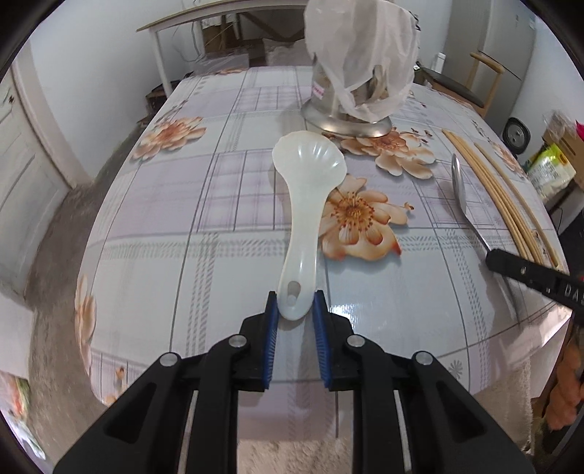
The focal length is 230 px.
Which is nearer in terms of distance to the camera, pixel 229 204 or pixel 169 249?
pixel 169 249

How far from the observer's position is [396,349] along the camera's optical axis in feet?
0.377

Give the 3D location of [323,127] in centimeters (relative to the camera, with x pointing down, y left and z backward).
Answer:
(-13.6, -3.5, -23.0)

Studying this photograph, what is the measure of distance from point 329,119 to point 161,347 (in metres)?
0.267

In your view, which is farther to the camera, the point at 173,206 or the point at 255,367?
the point at 173,206

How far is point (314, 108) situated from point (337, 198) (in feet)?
0.457

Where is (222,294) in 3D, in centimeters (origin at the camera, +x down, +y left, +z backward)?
(3.0, 4.4, -13.4)

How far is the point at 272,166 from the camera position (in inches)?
7.76

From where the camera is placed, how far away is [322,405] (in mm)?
100

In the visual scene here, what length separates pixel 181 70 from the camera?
4.664ft

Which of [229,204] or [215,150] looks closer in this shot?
[229,204]

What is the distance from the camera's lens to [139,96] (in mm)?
1126

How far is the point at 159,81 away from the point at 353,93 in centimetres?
202.7

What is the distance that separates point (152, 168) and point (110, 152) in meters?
1.449

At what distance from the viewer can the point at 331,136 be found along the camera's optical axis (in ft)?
0.736

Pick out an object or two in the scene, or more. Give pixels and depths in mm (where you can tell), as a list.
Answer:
- wooden chair (456, 86)
- holder (346, 124): 220 mm
- white plastic bag (361, 46)
- table (182, 256): 148 mm
- white plastic rice spoon (306, 204): 154 mm

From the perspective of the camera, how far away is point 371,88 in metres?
0.174

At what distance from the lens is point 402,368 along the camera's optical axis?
0.064 meters
